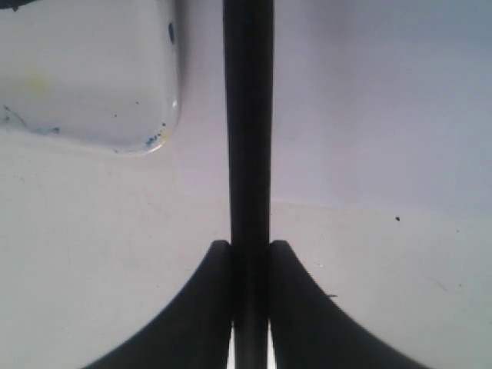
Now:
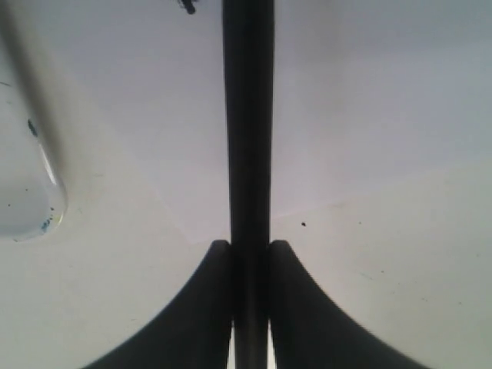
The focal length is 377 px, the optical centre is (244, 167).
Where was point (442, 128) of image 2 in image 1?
out of view
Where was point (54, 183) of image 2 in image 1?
[174, 98]
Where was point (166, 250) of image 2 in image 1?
hidden
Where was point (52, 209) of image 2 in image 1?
[164, 125]
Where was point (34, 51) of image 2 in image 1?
out of view
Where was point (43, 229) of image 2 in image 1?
[148, 144]
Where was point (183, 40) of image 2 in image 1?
out of view
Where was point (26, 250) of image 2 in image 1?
[114, 167]
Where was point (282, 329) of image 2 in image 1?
on the gripper
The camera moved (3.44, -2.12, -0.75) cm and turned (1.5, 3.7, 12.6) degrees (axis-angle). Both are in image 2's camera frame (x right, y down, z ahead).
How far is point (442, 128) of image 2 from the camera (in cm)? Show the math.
In image 1: out of view, so can't triangulate
Depth by eye ≈ 13.0 cm
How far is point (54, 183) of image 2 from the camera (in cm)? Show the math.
In image 1: (174, 98)
Lens distortion: small
Without the rotation = (174, 98) rotated by (-1.5, -3.7, -12.6) degrees = (136, 127)
Shift in x = 136 - 54 = 82 px
Pixels from centre = 136 - 244 = -108 px
Depth = (focal length · move right - pixels from centre · move ahead) / shift = (377 · 3.44 - (-108) · (-0.75)) / 82 = (1296.88 - 81) / 82 = 1215.88 / 82 = 14.8 cm
